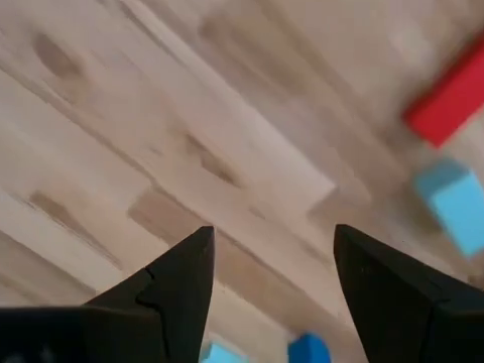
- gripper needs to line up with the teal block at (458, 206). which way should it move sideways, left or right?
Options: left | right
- right
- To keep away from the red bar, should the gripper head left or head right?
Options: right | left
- left
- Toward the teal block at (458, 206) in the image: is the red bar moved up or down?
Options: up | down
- down
